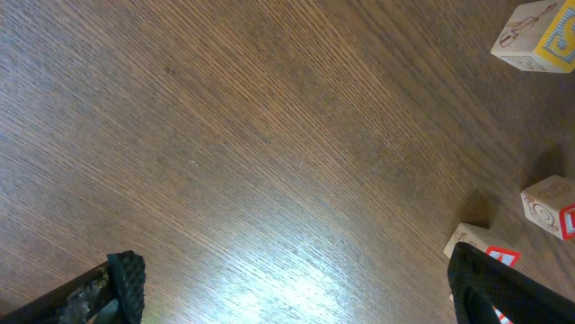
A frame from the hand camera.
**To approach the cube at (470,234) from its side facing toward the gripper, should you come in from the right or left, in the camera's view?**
left

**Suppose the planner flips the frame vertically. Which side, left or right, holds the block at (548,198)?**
right

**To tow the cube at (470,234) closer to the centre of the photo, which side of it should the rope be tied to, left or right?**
left

